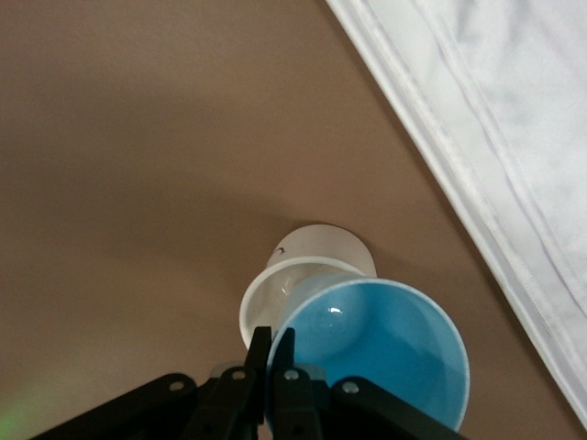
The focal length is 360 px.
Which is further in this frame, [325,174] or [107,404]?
[325,174]

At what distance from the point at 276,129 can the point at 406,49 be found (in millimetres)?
95

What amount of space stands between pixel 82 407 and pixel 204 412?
1.084 feet

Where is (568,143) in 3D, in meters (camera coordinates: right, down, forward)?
(0.171, -0.051, 0.222)

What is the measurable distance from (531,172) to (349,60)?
13.7 centimetres

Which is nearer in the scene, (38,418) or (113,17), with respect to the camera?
(113,17)

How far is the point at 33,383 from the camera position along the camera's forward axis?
33.8 cm

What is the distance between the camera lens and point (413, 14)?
210 millimetres

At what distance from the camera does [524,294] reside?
10.02 inches

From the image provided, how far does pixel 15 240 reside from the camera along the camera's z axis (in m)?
0.29

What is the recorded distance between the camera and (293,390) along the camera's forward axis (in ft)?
0.36

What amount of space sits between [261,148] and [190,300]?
0.445 ft

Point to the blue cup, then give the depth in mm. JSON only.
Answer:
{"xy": [385, 354], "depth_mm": 180}

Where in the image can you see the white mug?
[292,286]

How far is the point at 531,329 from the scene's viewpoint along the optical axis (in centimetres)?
26.3

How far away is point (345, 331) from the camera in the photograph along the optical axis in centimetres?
20.5

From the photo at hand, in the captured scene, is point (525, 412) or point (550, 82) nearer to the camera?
point (550, 82)

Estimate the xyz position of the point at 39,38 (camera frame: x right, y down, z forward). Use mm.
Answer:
(-175, -127, 241)

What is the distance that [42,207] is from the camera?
0.911 ft
